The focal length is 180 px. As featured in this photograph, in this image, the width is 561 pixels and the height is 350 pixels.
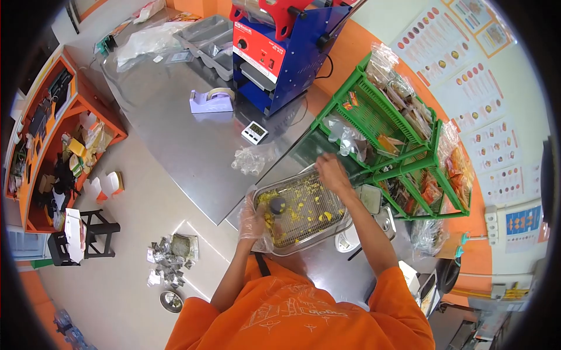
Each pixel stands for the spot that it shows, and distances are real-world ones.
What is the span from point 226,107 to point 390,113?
20.81 inches

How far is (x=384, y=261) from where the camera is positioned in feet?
1.107

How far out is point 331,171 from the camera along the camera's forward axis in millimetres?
472

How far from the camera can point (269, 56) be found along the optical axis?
0.372 metres

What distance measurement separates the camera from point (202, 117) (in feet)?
2.091

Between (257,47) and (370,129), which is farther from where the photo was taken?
(370,129)

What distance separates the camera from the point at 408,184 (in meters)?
0.486

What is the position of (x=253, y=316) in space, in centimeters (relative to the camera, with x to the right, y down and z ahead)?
(-4.4, 22.6, 23.5)

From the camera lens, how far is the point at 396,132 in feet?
1.841

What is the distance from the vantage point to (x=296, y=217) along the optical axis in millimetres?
568

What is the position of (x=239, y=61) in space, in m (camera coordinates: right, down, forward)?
(-0.137, -0.402, 0.494)

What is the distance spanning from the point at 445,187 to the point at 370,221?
0.921 feet

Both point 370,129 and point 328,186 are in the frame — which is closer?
point 328,186

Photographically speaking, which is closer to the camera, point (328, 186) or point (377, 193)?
point (328, 186)

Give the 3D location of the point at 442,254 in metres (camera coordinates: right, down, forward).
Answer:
(0.899, 0.403, 0.626)

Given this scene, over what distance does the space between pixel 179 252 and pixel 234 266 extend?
3.573 feet

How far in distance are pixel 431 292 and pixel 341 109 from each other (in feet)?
3.870

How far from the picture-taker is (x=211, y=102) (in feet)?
1.827

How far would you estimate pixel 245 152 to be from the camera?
564 millimetres

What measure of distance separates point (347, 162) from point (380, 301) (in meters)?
0.546

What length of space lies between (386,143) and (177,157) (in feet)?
2.338
